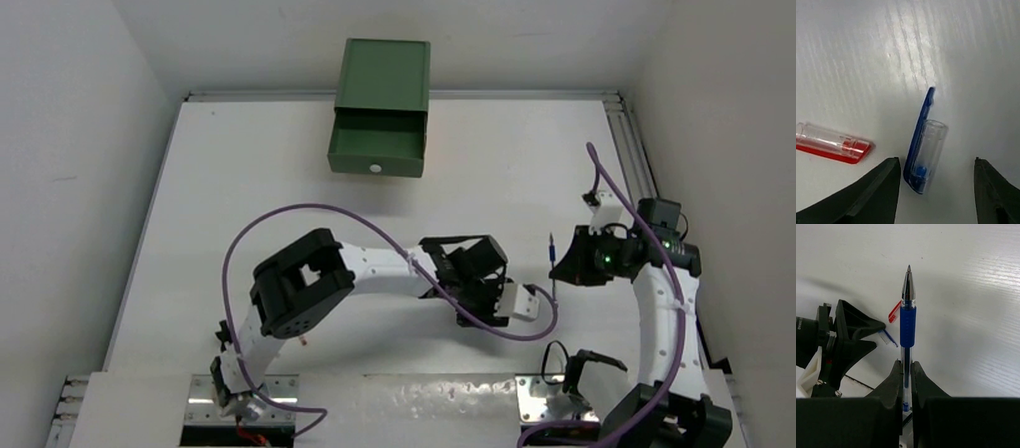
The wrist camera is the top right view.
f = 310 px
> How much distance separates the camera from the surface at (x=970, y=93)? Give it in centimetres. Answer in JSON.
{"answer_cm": 14.2}
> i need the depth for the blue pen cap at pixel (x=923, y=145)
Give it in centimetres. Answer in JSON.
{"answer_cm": 14.9}
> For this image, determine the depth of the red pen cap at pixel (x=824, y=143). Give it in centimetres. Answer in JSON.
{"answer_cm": 15.6}
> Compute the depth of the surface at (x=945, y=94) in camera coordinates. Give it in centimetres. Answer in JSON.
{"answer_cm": 14.4}
